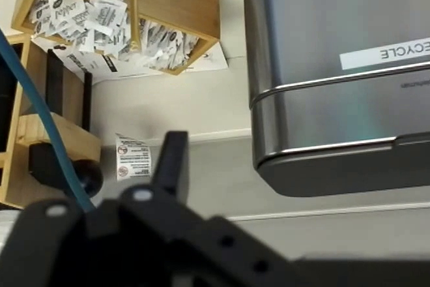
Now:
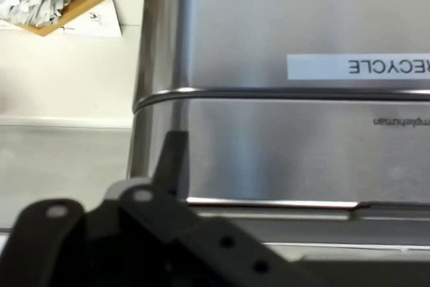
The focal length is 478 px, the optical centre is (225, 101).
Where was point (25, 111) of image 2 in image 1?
hidden
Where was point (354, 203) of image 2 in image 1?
[393, 137]
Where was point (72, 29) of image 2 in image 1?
[192, 68]
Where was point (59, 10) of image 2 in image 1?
[187, 54]
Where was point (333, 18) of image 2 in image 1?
[368, 26]
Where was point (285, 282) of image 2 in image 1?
on the gripper
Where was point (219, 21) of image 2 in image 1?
[294, 41]
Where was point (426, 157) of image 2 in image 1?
out of view
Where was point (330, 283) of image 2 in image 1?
on the gripper
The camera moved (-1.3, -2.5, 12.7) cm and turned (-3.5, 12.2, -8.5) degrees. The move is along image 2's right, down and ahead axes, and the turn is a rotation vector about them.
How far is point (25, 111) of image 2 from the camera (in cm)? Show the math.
In image 1: hidden, so can't triangulate
Estimated depth ≈ 45.1 cm
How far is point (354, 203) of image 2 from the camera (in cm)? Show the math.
In image 1: (393, 137)
Lens distortion: small
Without the rotation = (393, 137) rotated by (3.5, -12.2, 8.5) degrees = (280, 123)
Shift in y = 123 - 203 = -80 px
Pixels from centre = 123 - 101 = 22 px
Depth = (focal length × move down - pixels from centre × move ahead) / shift = (478 × (-2.5) - 22 × 12.7) / (-80) = (-1195 - 279.4) / (-80) = -1474.4 / (-80) = 18.4 cm
